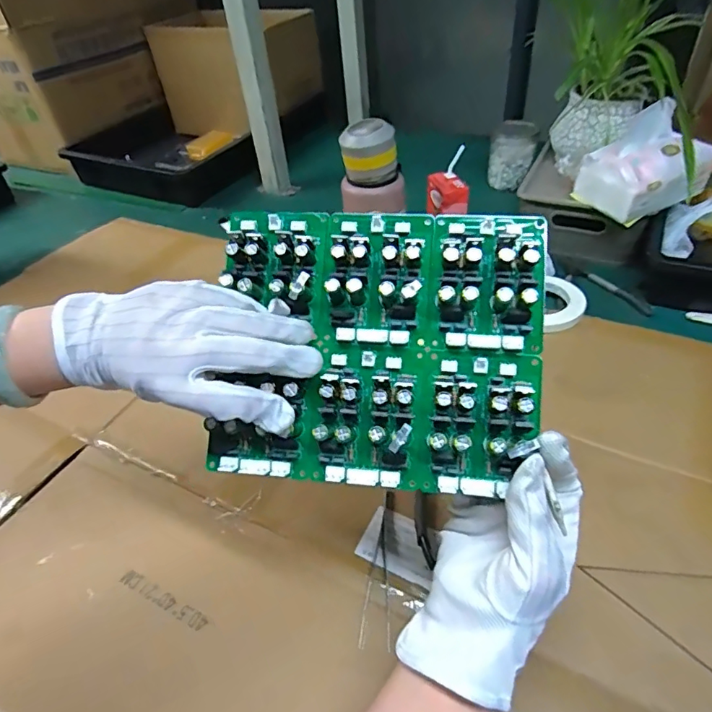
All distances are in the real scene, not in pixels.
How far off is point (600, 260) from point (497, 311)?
0.506m

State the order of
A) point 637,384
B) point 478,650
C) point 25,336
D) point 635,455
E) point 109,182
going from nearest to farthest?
point 478,650, point 25,336, point 635,455, point 637,384, point 109,182

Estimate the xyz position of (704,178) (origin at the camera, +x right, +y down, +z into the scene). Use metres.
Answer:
(0.457, -0.233, 0.647)

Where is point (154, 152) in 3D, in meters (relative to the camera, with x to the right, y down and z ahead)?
(-0.454, -0.459, 1.110)

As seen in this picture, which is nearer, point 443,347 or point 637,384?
point 443,347

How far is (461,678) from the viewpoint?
10.52 inches

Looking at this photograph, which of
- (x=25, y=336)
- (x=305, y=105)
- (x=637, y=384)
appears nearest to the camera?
(x=25, y=336)

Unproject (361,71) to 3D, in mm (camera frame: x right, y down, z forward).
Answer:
(13, -691, 1199)

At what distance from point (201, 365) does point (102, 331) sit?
81 millimetres

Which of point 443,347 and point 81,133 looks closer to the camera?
point 443,347

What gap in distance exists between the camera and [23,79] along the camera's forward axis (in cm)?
93.3

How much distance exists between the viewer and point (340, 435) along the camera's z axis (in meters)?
0.297

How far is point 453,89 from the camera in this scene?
200.5cm

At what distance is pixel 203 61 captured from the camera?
1.117 meters

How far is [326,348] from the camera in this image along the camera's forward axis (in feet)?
1.070

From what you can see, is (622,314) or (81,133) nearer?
(622,314)

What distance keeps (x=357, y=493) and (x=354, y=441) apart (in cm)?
17.0

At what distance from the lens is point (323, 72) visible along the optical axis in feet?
3.744

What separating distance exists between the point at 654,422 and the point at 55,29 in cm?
120.1

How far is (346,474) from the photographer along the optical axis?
0.308m

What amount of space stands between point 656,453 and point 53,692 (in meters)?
0.602

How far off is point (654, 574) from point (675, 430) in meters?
0.157

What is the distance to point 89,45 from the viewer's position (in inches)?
39.80
